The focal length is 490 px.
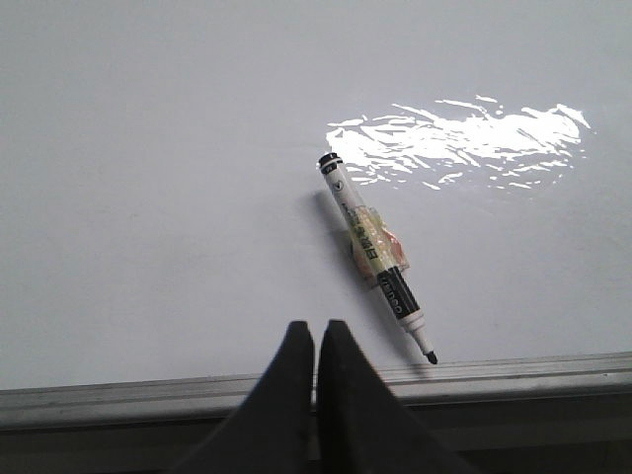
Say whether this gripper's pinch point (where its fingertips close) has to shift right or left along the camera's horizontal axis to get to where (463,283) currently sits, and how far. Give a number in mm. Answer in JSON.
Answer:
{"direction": "right", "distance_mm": 91}

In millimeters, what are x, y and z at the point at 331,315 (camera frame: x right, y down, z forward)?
(9, 59, 291)

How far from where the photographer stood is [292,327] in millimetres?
105

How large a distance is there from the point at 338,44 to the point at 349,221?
15.1 centimetres

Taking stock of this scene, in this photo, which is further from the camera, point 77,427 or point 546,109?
point 546,109

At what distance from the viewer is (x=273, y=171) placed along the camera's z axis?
324mm

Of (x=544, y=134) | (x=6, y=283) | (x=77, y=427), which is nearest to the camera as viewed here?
(x=77, y=427)

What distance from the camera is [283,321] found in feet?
0.95

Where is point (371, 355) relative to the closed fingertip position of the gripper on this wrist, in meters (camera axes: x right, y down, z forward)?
(0.032, 0.047, 0.168)

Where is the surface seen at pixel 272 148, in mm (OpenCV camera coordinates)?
(-30, -47, 330)

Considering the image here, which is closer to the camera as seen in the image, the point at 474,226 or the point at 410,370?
the point at 410,370

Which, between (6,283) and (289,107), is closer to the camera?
(6,283)

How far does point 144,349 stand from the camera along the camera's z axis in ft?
0.92

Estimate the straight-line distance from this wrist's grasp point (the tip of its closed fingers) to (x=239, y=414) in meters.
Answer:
0.04

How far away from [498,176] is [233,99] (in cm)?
18.9

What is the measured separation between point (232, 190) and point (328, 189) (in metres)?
0.06

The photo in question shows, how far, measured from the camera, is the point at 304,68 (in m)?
0.35

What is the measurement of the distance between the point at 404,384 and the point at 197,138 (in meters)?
0.20

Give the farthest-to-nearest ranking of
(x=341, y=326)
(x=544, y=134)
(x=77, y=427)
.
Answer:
(x=544, y=134), (x=77, y=427), (x=341, y=326)

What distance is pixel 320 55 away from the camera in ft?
1.18

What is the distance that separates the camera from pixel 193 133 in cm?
33.2

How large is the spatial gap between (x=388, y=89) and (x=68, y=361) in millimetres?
268

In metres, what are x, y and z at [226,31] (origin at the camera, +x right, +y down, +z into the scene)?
(-0.067, -0.138, 0.364)

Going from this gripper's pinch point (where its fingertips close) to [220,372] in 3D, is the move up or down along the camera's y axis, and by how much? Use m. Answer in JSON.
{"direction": "down", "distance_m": 0.055}

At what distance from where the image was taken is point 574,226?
1.037 ft

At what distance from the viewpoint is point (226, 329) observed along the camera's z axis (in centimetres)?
28.6

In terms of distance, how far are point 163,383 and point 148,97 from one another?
0.629 ft
